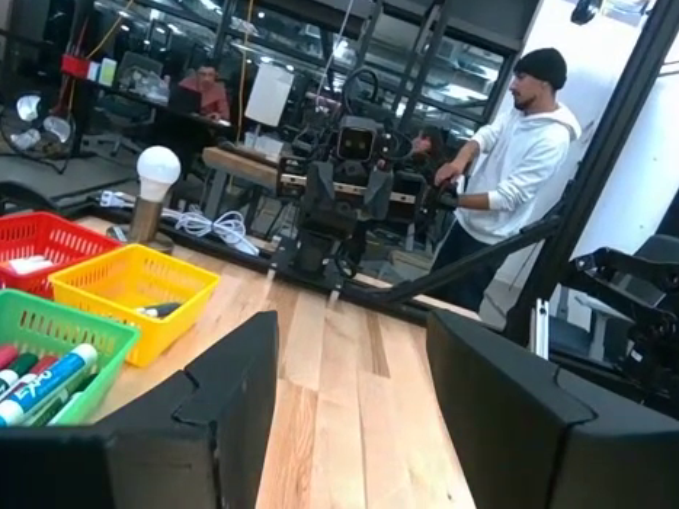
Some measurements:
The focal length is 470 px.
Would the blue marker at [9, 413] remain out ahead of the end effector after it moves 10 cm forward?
yes
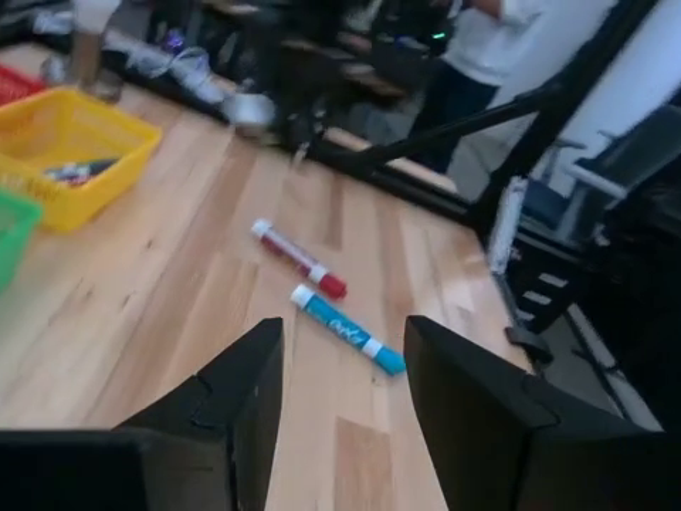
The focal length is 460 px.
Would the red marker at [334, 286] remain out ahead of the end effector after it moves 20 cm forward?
yes
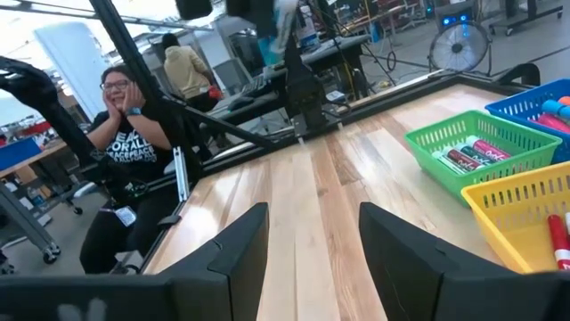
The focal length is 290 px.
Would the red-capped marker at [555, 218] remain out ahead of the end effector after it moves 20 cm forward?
no
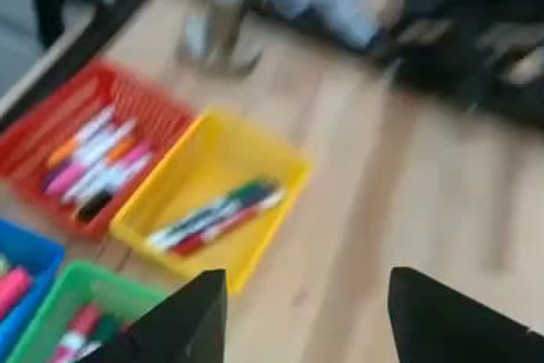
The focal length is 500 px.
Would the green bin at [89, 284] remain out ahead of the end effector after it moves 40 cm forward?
no
